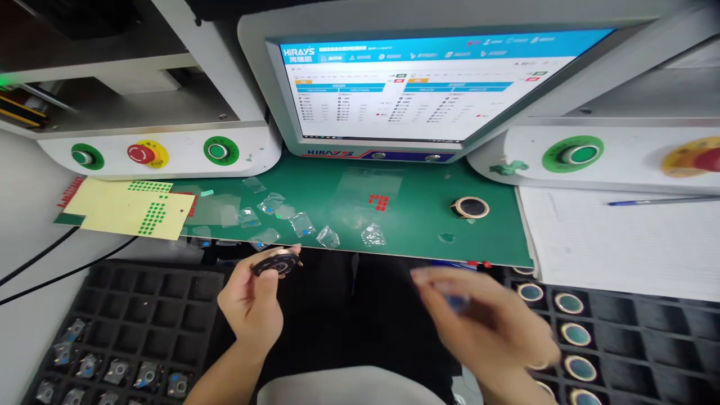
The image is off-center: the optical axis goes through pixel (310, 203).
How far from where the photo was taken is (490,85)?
15.9 cm

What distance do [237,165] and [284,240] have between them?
185 millimetres

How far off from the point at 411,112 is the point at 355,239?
8.98 inches

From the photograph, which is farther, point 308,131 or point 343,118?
point 308,131

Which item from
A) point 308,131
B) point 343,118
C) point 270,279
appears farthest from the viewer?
point 308,131

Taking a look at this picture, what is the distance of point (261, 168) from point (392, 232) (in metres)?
0.259

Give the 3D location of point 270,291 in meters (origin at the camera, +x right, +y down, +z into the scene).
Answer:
(-0.035, 0.103, 0.159)

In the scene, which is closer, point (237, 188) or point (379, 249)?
point (379, 249)

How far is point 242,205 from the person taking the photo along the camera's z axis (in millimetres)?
324

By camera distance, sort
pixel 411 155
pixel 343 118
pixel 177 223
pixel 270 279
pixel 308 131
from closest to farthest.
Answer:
pixel 270 279
pixel 343 118
pixel 308 131
pixel 411 155
pixel 177 223

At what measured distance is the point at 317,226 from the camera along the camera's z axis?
0.295 m

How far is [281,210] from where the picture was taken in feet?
1.023

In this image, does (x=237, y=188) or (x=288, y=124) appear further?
(x=237, y=188)

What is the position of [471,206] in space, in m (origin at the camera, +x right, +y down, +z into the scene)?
(0.243, 0.008, 0.272)

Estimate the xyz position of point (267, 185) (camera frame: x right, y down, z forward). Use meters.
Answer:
(-0.078, -0.044, 0.331)

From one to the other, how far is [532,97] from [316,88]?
0.194 metres

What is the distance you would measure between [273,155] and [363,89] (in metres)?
0.187

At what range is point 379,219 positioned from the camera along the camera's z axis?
290 millimetres

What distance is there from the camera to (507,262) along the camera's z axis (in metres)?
0.258

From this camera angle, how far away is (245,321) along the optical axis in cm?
15.4

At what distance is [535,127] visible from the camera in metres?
0.226

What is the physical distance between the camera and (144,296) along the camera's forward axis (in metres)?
0.396

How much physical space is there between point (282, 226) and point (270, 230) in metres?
0.022
